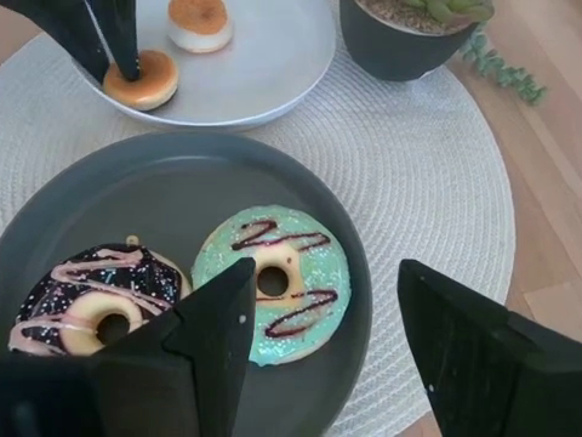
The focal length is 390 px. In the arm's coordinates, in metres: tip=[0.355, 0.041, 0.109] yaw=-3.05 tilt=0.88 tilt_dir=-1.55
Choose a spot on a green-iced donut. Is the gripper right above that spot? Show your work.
Green-iced donut: pixel (274, 282)
Spot straight below the gripper: (300, 348)
Offset right in the picture ≈ -0.013 m
Offset up in the picture ≈ 0.036 m
Picture right, in the arm's axes = (cos(yaw), sin(yaw)) = (cos(-3.05), sin(-3.05)) = (-0.996, -0.091)
Picture up, in the arm's axes = (-sin(yaw), cos(yaw)) = (0.091, -0.996)
Move = offset right × picture right + offset up × picture up = -0.013 × (-0.996, -0.091) + 0.036 × (0.091, -0.996) = (0.016, -0.035) m
Target = tip + move = (0.355, 0.041) + (0.016, -0.035) = (0.371, 0.006) m
Length of the move = √(0.016² + (-0.035)²) = 0.038 m
Lined up (within 0.02 m)? 0.038 ≥ 0.02, so no
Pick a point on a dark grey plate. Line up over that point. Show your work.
Dark grey plate: pixel (149, 208)
Spot straight below the gripper: (300, 348)
Offset right in the picture ≈ -0.089 m
Offset up in the picture ≈ 0.082 m
Picture right, in the arm's axes = (cos(yaw), sin(yaw)) = (cos(-3.05), sin(-3.05)) = (-0.996, -0.091)
Picture up, in the arm's axes = (-sin(yaw), cos(yaw)) = (0.091, -0.996)
Move = offset right × picture right + offset up × picture up = -0.089 × (-0.996, -0.091) + 0.082 × (0.091, -0.996) = (0.096, -0.074) m
Target = tip + move = (0.355, 0.041) + (0.096, -0.074) = (0.451, -0.033) m
Length of the move = √(0.096² + (-0.074)²) = 0.121 m
Lined up before the move (within 0.02 m)? 0.121 ≥ 0.02, so no
